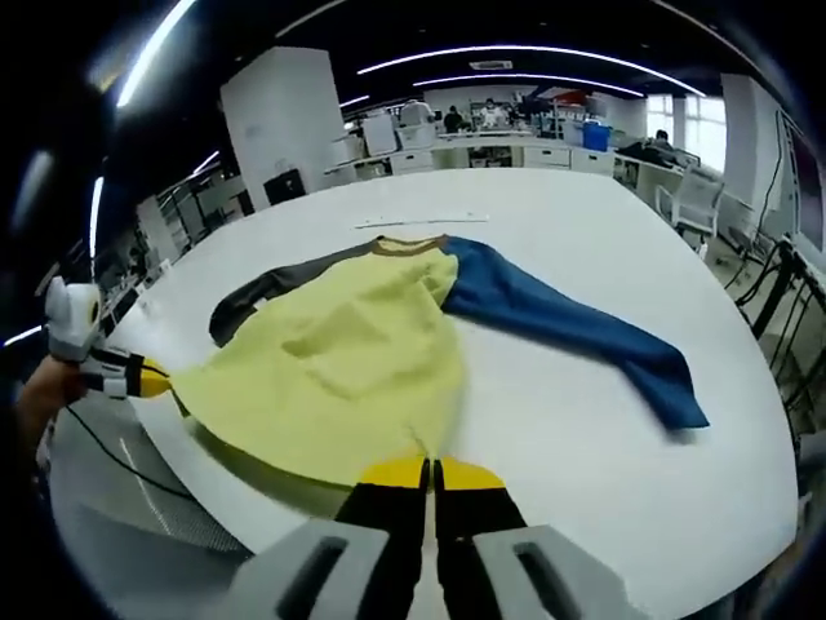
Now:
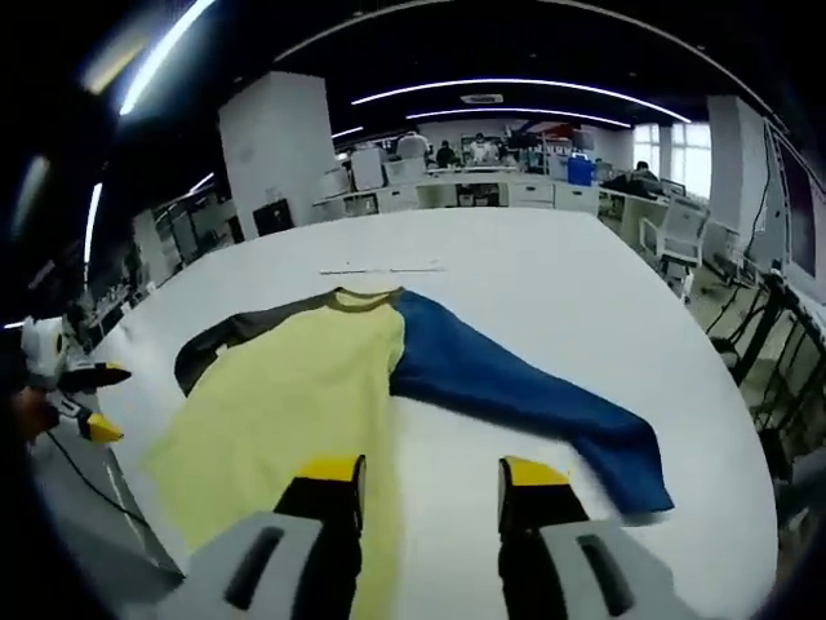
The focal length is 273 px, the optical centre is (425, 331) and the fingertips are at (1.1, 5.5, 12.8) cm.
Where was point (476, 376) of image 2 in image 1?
[529, 306]
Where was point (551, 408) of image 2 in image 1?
[596, 335]
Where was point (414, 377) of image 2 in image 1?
[473, 308]
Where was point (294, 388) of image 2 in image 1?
[351, 325]
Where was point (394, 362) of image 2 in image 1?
[445, 296]
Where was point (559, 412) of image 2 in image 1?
[605, 337]
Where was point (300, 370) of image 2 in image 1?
[354, 309]
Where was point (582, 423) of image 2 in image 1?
[626, 346]
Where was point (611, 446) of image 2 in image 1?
[650, 369]
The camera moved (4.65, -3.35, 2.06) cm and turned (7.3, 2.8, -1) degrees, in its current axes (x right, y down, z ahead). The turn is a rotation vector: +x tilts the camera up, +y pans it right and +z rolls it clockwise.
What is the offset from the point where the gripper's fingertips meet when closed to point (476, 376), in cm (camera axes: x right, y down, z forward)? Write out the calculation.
In image 1: (529, 306)
Lens distortion: too large to triangulate
Estimated depth ≈ 26.4 cm
Right of the camera = (x - centre x) * depth / focal length = (476 - 425) * 26.4 / 273 = 4.9 cm
Down from the camera = (y - centre y) * depth / focal length = (376 - 331) * 26.4 / 273 = 4.4 cm
From the fingertips = (right, down, depth) - fingertips = (4.9, 4.4, 26.4) - (1.1, 5.5, 12.8) = (3.8, -1.1, 13.6) cm
If I closed now, would that point be between the fingertips? no
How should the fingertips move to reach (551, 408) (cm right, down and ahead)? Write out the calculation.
In image 1: (596, 335)
Lens distortion: too large to triangulate
Estimated depth ≈ 21.0 cm
Right of the camera ≈ 10.8 cm
Down from the camera ≈ 6.7 cm
From the fingertips = (right, down, depth) - fingertips = (10.8, 6.7, 21.0) - (1.1, 5.5, 12.8) = (9.7, 1.2, 8.2) cm
If I closed now, would that point be between the fingertips? no
